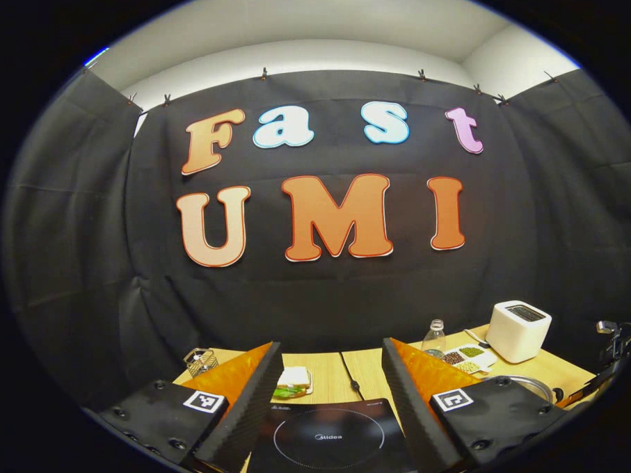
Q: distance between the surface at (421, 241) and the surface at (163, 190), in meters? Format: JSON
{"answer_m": 1.044}
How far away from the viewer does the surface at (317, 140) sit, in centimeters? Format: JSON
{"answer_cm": 75.9}
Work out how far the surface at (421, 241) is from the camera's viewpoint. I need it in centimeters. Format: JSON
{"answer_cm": 68.6}
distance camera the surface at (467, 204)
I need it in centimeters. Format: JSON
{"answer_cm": 67.8}
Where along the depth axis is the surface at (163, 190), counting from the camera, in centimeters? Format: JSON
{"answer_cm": 77.6}
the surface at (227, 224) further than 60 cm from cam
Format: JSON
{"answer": true}
